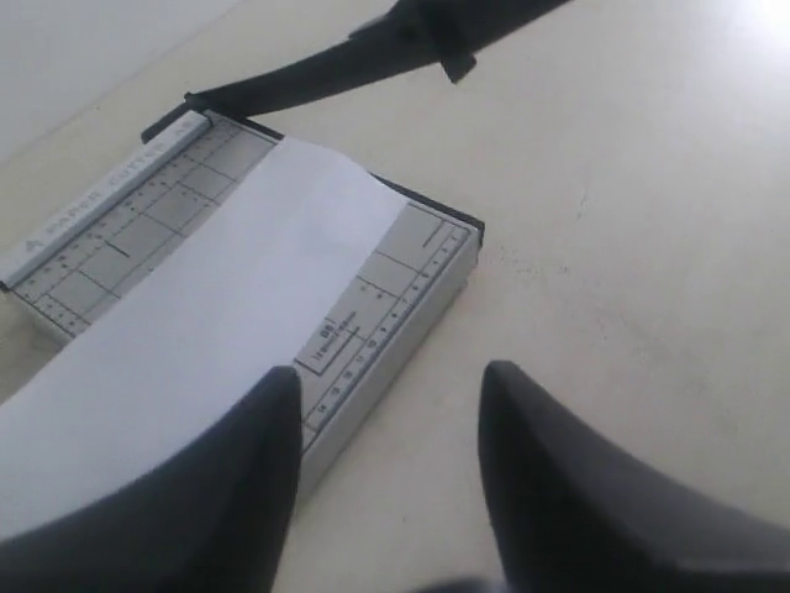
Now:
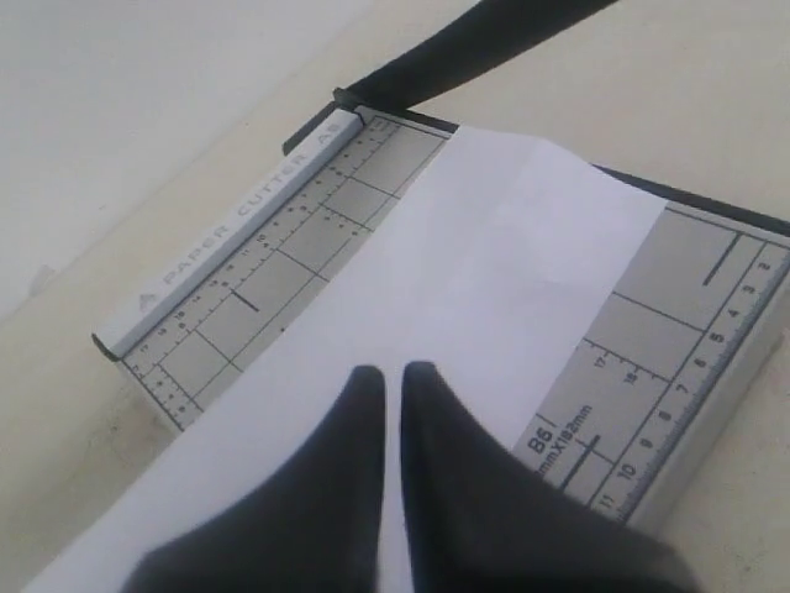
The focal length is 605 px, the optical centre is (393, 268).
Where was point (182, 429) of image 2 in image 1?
[72, 337]
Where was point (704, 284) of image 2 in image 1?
[423, 247]
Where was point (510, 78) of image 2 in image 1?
[322, 102]
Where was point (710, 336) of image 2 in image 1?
[422, 275]
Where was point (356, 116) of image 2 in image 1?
[205, 118]
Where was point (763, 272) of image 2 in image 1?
[452, 241]
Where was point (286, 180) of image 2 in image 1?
[149, 162]
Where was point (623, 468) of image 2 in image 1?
[370, 343]
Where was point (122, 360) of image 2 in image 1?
[13, 290]
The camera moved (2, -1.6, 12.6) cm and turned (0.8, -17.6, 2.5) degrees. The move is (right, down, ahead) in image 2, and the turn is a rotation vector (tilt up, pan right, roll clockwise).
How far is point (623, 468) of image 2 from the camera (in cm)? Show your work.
Same point in image 1: (370, 343)
Lens distortion: small
Without the rotation = (370, 343) rotated by (-0.8, 17.6, -2.5) degrees = (564, 351)
Parallax in y = 351 - 468 = -117 px
Pixels from centre = 351 - 268 = 83 px
Depth = (focal length × move down - pixels from centre × move ahead) / parallax = (605 × (-1.6) - 83 × 12.6) / (-117) = (-968 - 1045.8) / (-117) = -2013.8 / (-117) = 17.2 cm
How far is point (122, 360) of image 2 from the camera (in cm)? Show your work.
Same point in image 1: (13, 290)
Lens distortion: small
Without the rotation = (13, 290) rotated by (-0.8, 17.6, -2.5) degrees = (237, 306)
Parallax in x = 237 - 122 = 115 px
Pixels from centre = 237 - 393 = -156 px
Depth = (focal length × move right - pixels from centre × move ahead) / parallax = (605 × 2 - (-156) × 12.6) / 115 = (1210 - (-1965.6)) / 115 = 3175.6 / 115 = 27.6 cm
